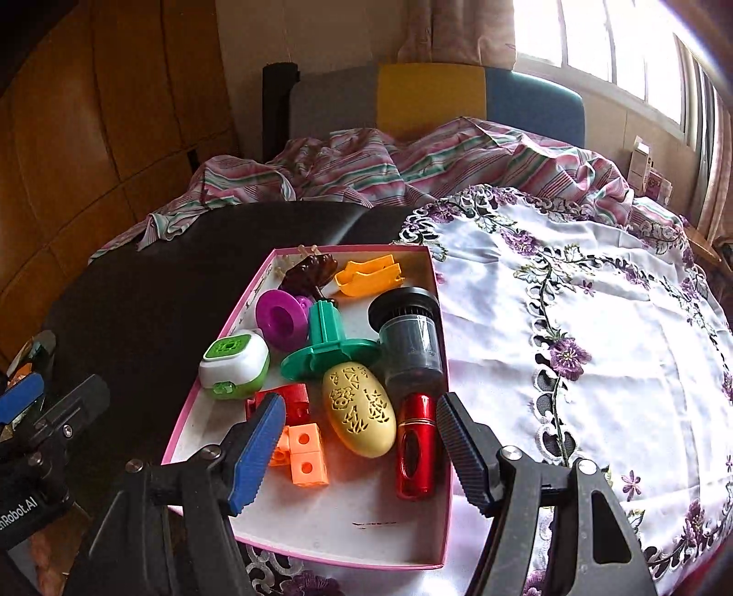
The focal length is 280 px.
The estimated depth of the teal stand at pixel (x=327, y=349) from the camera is 20 cm.
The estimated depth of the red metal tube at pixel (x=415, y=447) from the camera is 16 cm.
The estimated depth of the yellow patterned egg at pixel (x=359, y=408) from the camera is 17 cm.
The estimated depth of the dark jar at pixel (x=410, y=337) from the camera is 19 cm.
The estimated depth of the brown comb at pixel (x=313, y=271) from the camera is 25 cm.
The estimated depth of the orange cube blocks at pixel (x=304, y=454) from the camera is 16 cm.
